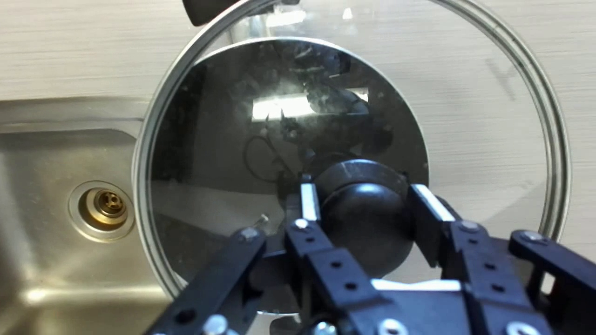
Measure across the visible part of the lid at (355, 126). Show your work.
True size: about 23.2 cm
Edge pixels: (135, 159), (555, 97)
Size in pixels = sqrt((555 - 135)^2 + (159 - 97)^2) = 425 px
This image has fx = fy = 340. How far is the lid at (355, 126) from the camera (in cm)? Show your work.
Depth = focal length * true size / size in pixels = 340 * 23.2 / 425 = 18.6 cm
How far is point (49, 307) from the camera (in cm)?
63.9
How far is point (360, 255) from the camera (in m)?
0.152
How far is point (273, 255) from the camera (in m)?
0.115
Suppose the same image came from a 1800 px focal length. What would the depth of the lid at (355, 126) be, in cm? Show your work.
Depth = focal length * true size / size in pixels = 1800 * 23.2 / 425 = 98.3 cm
